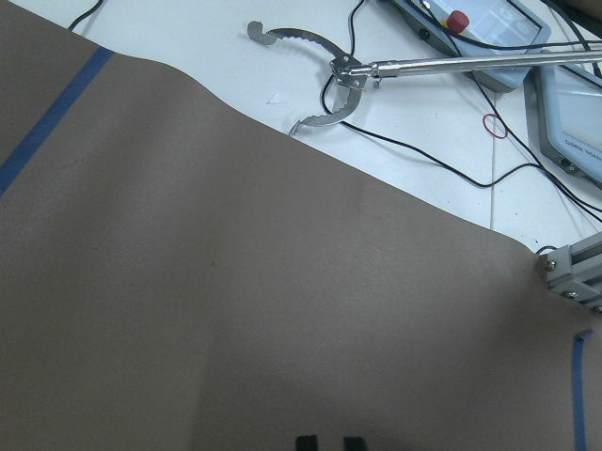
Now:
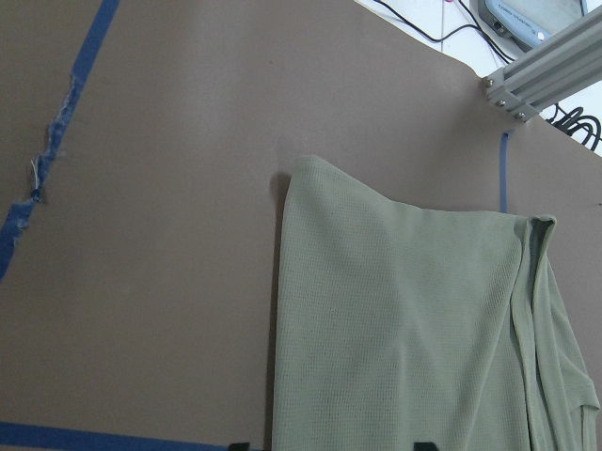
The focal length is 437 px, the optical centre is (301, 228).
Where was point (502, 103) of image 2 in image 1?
[572, 295]
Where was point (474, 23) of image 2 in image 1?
[535, 162]
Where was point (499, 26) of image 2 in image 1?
[568, 164]
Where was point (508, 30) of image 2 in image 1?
[580, 169]
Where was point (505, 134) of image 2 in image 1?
[579, 339]
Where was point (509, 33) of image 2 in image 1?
[581, 172]
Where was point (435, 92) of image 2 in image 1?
[469, 283]
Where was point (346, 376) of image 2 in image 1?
out of view
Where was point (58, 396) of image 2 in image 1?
out of view
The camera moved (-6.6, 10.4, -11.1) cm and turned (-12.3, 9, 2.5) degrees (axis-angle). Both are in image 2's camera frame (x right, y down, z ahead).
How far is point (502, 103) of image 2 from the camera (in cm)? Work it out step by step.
Same point in image 1: (572, 295)
Lens distortion: small
Corrected for the turn = (572, 295) rotated by (12.3, -9, -2.5) degrees = (484, 189)
Disparity in y = 189 - 103 = 86 px
Pixels from centre = 189 - 228 = -39 px
Depth = (focal length · move down - pixels from centre · move ahead) / disparity = (437 · 10.4 - (-39) · (-11.1)) / 86 = (4544.8 - 432.9) / 86 = 4111.9 / 86 = 47.8 cm
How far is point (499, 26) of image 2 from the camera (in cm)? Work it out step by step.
Same point in image 1: (568, 164)
Lens distortion: small
Corrected for the turn = (568, 164) rotated by (12.3, -9, -2.5) degrees = (488, 63)
Disparity in y = 63 - 26 = 37 px
Pixels from centre = 63 - 228 = -165 px
Depth = (focal length · move down - pixels from centre · move ahead) / disparity = (437 · 10.4 - (-165) · (-11.1)) / 37 = (4544.8 - 1831.5) / 37 = 2713.3 / 37 = 73.3 cm
